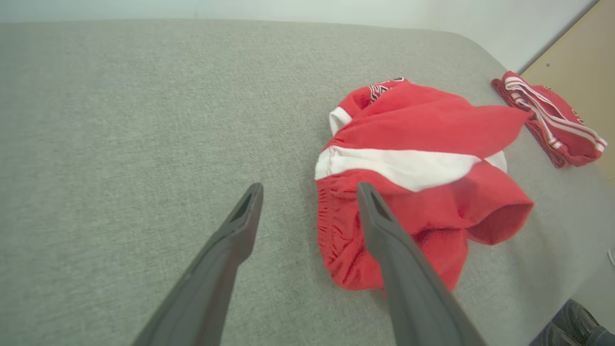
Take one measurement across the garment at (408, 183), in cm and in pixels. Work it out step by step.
Physical span: about 15.1 cm
Opposite edges: (316, 183), (518, 185)
Span in the image = sqrt((518 - 316)^2 + (185 - 183)^2) = 202 px
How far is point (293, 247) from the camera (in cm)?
16.8
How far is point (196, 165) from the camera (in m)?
0.175
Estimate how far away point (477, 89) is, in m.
0.354
